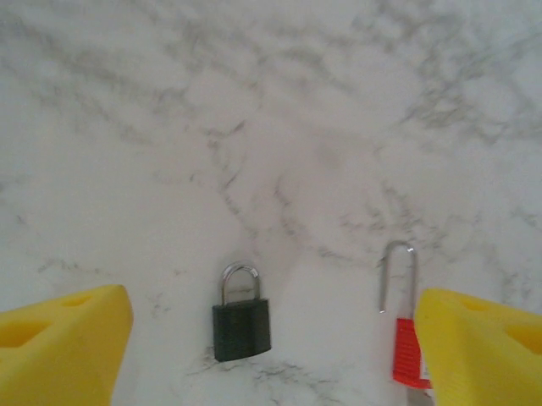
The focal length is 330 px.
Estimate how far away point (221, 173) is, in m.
0.194
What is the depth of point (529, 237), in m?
0.390
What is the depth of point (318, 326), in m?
0.217
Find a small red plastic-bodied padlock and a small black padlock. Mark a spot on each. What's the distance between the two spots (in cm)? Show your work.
Small red plastic-bodied padlock: pixel (411, 374), depth ~ 23.4 cm
Small black padlock: pixel (241, 331), depth ~ 17.5 cm
Gap across the image ~ 12.8 cm
Depth gap = 23.4 - 17.5 = 5.9 cm
Straight-line distance = sqrt(gap across the image**2 + depth gap**2) = sqrt(12.8**2 + 5.9**2) = 14.1 cm
